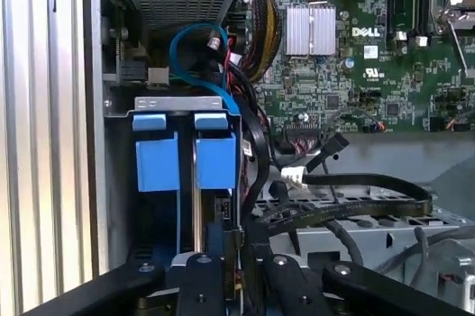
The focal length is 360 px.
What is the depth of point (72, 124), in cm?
33.0
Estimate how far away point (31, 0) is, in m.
0.32
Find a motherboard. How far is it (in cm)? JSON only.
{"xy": [372, 52], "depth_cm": 32.2}
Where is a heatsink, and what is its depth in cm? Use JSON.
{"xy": [310, 27], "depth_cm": 31.1}
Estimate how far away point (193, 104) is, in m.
0.18
